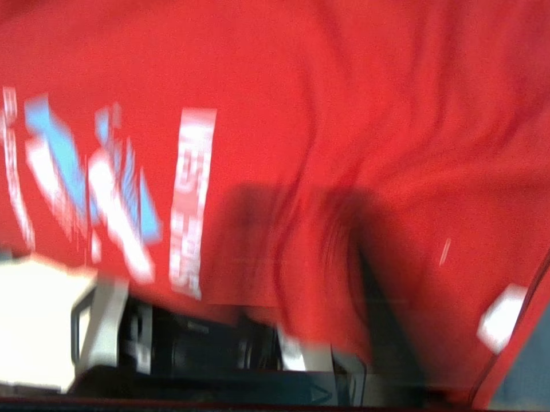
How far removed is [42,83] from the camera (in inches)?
9.91

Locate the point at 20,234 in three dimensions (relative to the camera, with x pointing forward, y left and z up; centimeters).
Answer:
(29.2, 20.6, -2.3)

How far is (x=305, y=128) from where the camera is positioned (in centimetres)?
21.4

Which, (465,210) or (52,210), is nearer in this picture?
(465,210)

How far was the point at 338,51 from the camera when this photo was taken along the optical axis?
20.6 cm

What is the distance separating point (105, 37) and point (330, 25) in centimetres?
14.2

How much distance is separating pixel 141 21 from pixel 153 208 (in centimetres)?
11.9

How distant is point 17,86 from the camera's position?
256mm

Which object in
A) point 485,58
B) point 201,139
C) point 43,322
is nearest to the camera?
point 485,58

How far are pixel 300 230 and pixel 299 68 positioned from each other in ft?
0.308

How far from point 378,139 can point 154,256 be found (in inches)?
6.70

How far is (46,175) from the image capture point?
0.273 metres

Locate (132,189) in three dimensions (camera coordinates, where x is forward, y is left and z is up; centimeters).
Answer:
(25.4, 9.9, 1.2)

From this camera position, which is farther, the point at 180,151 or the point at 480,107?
the point at 180,151

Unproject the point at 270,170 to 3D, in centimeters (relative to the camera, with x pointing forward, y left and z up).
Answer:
(22.0, 0.3, 2.1)

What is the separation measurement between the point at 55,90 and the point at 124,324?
55.8 cm

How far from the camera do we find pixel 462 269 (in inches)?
7.84

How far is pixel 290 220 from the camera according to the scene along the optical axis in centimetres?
22.4

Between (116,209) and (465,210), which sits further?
(116,209)

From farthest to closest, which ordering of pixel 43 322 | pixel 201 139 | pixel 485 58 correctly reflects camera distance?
pixel 43 322
pixel 201 139
pixel 485 58

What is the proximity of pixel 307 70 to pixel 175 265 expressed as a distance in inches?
6.16

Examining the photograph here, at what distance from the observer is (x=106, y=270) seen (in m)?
0.276

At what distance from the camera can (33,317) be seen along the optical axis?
1.084m
